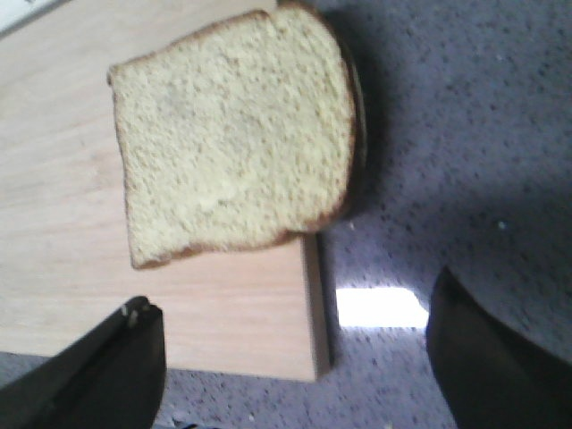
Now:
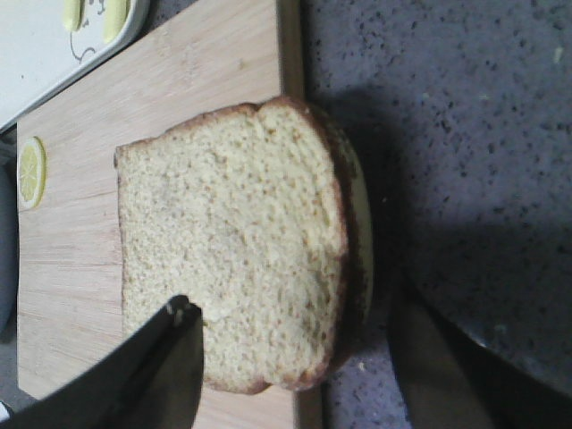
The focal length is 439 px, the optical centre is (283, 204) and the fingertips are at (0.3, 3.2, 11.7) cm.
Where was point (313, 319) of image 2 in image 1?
[327, 171]
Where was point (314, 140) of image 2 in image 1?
[322, 33]
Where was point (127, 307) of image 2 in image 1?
[132, 210]
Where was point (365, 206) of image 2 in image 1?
[359, 86]
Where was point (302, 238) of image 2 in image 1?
[315, 110]
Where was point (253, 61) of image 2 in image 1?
out of view
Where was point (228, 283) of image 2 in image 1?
[246, 162]
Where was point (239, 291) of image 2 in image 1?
[259, 165]
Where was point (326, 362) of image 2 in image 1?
[341, 199]
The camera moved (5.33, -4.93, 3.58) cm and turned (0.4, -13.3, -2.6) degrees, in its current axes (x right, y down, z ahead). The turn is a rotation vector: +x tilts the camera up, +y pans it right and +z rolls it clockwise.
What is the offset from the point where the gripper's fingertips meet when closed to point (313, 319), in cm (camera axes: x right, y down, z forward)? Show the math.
In image 1: (327, 171)
Lens distortion: small
Corrected for the turn = (327, 171) rotated by (-0.4, 13.3, 2.6) degrees = (436, 177)
Parallax in y = 177 − 319 = -142 px
Pixels from centre = 177 − 204 = -27 px
Depth = (focal length × move down − pixels from centre × move ahead) ÷ parallax = (439 × (-4.93) − (-27) × 3.58) ÷ (-142) = (-2164.27 − (-96.66)) ÷ (-142) = -2067.61 ÷ (-142) = 14.6 cm
Right of the camera = (x − centre x) × depth ÷ focal length = (313 − 283) × 14.6 ÷ 439 = 1.0 cm
Down from the camera = (y − centre y) × depth ÷ focal length = (319 − 204) × 14.6 ÷ 439 = 3.8 cm
From the fingertips = (right, down, depth) − fingertips = (1.0, 3.8, 14.6) − (0.3, 3.2, 11.7) = (0.7, 0.6, 2.9) cm
Between the fingers? no
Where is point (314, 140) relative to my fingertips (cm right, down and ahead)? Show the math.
In image 1: (322, 33)
Lens distortion: small
Corrected for the turn = (322, 33) rotated by (-0.4, 13.3, 2.6) degrees = (437, 32)
Parallax in x = 437 − 314 = 123 px
Pixels from centre = 437 − 283 = 154 px
Depth = (focal length × move right − pixels from centre × move ahead) ÷ parallax = (439 × 5.33 − 154 × 3.58) ÷ 123 = (2339.87 − 551.32) ÷ 123 = 1788.55 ÷ 123 = 14.5 cm
Right of the camera = (x − centre x) × depth ÷ focal length = (314 − 283) × 14.5 ÷ 439 = 1.0 cm
Down from the camera = (y − centre y) × depth ÷ focal length = (140 − 204) × 14.5 ÷ 439 = -2.1 cm
From the fingertips = (right, down, depth) − fingertips = (1.0, -2.1, 14.5) − (0.3, 3.2, 11.7) = (0.7, -5.3, 2.8) cm
Between the fingers? no
